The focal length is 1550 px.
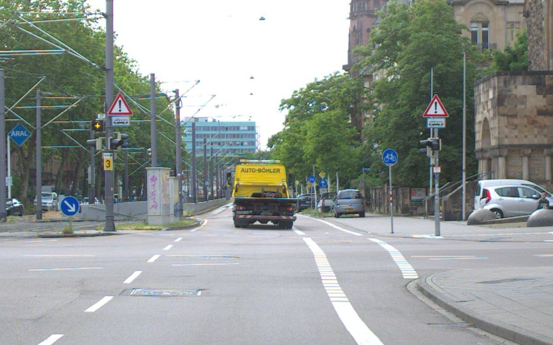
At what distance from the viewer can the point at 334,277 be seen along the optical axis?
26.3m

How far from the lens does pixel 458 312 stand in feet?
66.2

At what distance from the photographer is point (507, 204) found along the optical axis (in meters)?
64.0

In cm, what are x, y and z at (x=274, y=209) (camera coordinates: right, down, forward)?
(-6, 141, 5959)

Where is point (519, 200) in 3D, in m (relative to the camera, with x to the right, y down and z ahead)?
(10.06, 1.15, 64.04)

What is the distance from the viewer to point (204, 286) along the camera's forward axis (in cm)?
2372

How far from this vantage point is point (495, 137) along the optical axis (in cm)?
7710

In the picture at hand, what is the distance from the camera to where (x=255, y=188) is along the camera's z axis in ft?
218

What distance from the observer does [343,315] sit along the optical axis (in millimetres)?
19393

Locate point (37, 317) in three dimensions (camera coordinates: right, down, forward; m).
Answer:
(-2.73, 1.65, 17.64)

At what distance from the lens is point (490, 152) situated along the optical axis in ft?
257

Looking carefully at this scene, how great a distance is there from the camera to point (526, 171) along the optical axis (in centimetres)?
7236

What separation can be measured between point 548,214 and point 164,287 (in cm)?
3366
